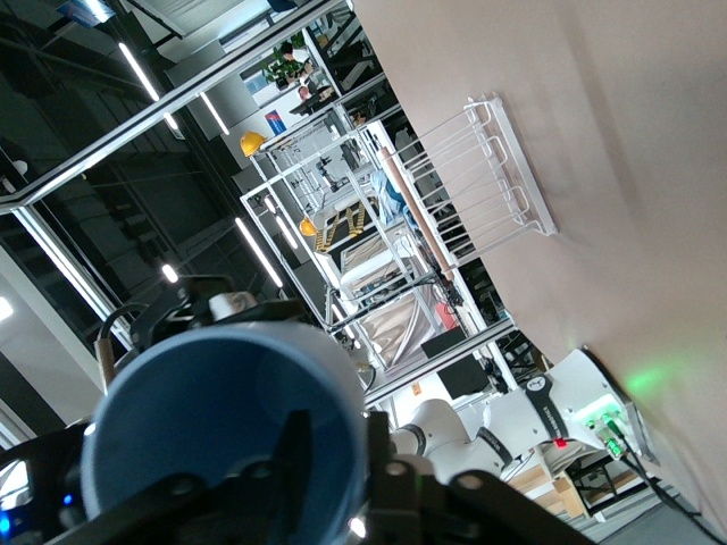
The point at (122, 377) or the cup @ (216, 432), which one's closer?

The point at (122, 377).

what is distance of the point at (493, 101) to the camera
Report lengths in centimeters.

63.9 centimetres.

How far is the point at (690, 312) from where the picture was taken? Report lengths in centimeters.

46.5 centimetres.

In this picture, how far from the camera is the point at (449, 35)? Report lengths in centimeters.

69.0 centimetres.

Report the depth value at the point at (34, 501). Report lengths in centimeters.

24.9 centimetres.

